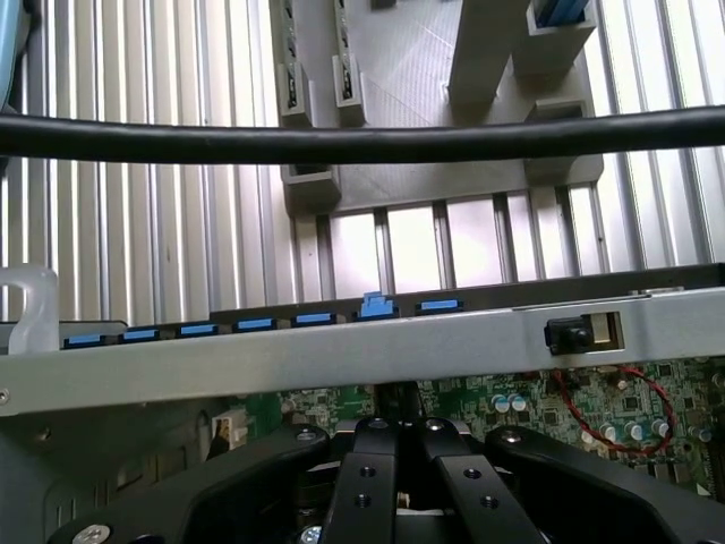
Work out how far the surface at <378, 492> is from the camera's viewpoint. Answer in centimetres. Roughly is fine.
8 cm or so.
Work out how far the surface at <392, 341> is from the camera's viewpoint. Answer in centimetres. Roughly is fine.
12 cm or so.
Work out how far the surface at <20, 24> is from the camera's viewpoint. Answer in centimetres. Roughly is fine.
33 cm or so.
